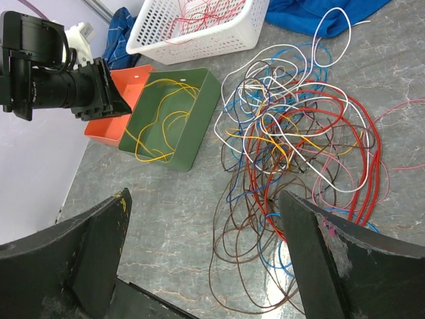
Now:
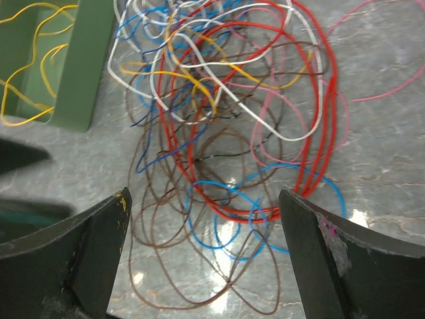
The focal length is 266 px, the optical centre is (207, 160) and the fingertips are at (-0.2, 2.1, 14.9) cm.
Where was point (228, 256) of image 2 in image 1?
[287, 275]
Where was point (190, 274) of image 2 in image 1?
[255, 286]
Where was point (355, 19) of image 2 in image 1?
[396, 113]
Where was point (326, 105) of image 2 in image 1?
[372, 170]
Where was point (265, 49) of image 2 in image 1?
[327, 128]
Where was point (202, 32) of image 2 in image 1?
[282, 112]
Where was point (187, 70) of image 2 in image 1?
[270, 136]
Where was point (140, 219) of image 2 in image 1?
[221, 239]
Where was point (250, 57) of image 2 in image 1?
[316, 132]
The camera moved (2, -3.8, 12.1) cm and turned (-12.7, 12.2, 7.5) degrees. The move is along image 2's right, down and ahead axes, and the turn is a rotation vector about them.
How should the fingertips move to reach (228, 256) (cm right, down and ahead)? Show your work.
Same point in image 1: (287, 275)
Lens distortion: small
Corrected for the turn = (287, 275) rotated by (12.7, -12.2, -7.5) degrees = (234, 200)
Shift in y = 200 - 256 = -56 px
Pixels from centre = 200 - 160 = 40 px
Depth = (focal length * move down - pixels from centre * move ahead) / shift = (266 * (-3.8) - 40 * 12.1) / (-56) = (-1010.8 - 484) / (-56) = -1494.8 / (-56) = 26.7 cm
Right of the camera = (x - centre x) * depth / focal length = (228 - 207) * 26.7 / 266 = 2.1 cm
Down from the camera = (y - centre y) * depth / focal length = (256 - 160) * 26.7 / 266 = 9.6 cm
From the fingertips = (right, down, depth) - fingertips = (2.1, 9.6, 26.7) - (-0.2, 2.1, 14.9) = (2.3, 7.5, 11.8) cm
If I closed now, would that point be between the fingertips? no
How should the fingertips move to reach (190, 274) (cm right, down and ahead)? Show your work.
Same point in image 1: (255, 286)
Lens distortion: small
Corrected for the turn = (255, 286) rotated by (12.7, -12.2, -7.5) degrees = (207, 215)
Shift in y = 215 - 274 = -59 px
Pixels from centre = 215 - 160 = 55 px
Depth = (focal length * move down - pixels from centre * move ahead) / shift = (266 * (-3.8) - 55 * 12.1) / (-59) = (-1010.8 - 665.5) / (-59) = -1676.3 / (-59) = 28.4 cm
Right of the camera = (x - centre x) * depth / focal length = (190 - 207) * 28.4 / 266 = -1.8 cm
Down from the camera = (y - centre y) * depth / focal length = (274 - 160) * 28.4 / 266 = 12.2 cm
From the fingertips = (right, down, depth) - fingertips = (-1.8, 12.2, 28.4) - (-0.2, 2.1, 14.9) = (-1.6, 10.1, 13.5) cm
If I closed now, would that point be between the fingertips? no
